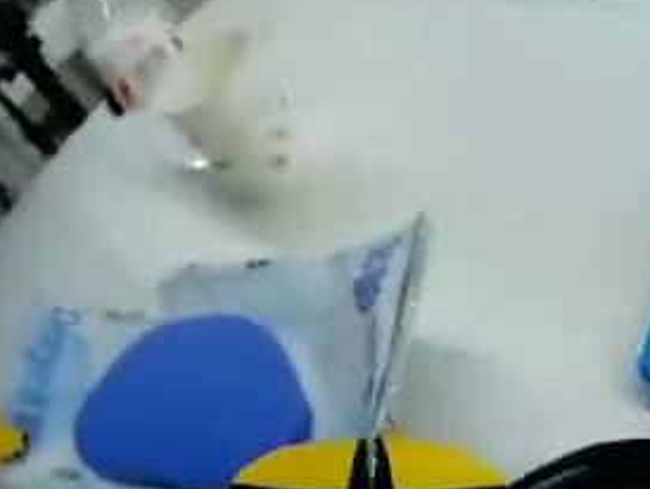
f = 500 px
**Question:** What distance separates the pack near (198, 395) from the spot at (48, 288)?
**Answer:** 25.5 centimetres

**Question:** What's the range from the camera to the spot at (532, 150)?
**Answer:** 21.9 centimetres

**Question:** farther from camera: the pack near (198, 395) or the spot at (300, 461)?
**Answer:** the pack near (198, 395)

